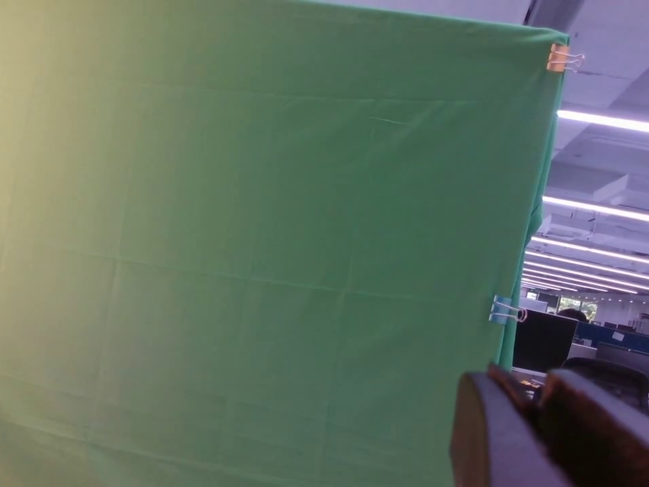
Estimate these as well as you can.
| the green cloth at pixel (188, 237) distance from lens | 78.0 cm. |
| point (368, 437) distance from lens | 75.2 cm. |
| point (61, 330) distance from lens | 77.8 cm. |
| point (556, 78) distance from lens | 78.5 cm. |
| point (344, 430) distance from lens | 75.4 cm. |
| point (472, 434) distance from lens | 10.6 cm. |
